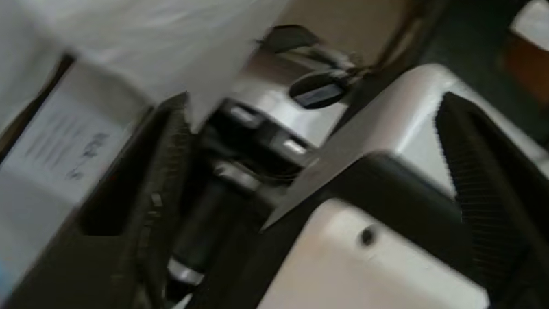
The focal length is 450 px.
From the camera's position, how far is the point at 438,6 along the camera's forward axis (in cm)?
24.4

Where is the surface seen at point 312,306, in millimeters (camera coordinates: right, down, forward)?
(17, 69, 207)

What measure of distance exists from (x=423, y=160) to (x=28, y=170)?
0.511 metres

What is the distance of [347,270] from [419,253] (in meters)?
0.038

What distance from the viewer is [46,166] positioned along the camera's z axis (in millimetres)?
561

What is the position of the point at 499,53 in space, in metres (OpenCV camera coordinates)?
(0.133, -0.060, 0.258)

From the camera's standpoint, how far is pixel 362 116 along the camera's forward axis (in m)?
0.250

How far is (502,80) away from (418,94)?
0.260ft

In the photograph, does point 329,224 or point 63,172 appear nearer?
point 329,224

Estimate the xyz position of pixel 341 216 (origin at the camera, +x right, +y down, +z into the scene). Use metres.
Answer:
(0.031, 0.029, 0.209)

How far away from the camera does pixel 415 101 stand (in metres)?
0.215

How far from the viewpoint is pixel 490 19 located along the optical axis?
254 millimetres

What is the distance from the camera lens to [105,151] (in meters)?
0.583

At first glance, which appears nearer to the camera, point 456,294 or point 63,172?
point 456,294

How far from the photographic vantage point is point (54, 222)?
1.895 feet

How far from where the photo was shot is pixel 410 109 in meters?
0.214

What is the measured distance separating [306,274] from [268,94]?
40.3 centimetres

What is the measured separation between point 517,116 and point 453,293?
0.378ft

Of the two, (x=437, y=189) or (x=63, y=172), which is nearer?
(x=437, y=189)

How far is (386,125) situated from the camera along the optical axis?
0.214 metres

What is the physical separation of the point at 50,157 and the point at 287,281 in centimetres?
46.0
